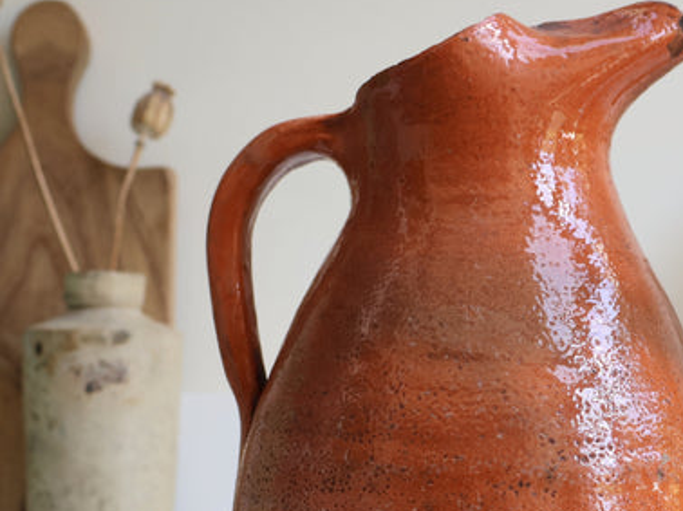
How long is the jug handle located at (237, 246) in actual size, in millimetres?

About 117 mm.

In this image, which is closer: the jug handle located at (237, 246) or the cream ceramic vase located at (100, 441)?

The jug handle.

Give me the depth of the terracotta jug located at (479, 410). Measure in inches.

About 25.2 in.

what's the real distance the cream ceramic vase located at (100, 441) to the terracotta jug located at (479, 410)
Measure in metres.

About 0.518 m.

